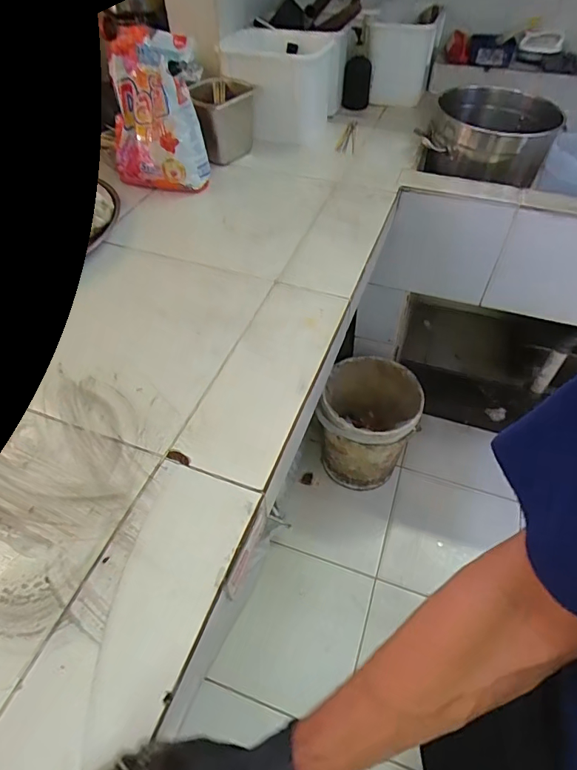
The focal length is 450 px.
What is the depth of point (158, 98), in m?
0.917
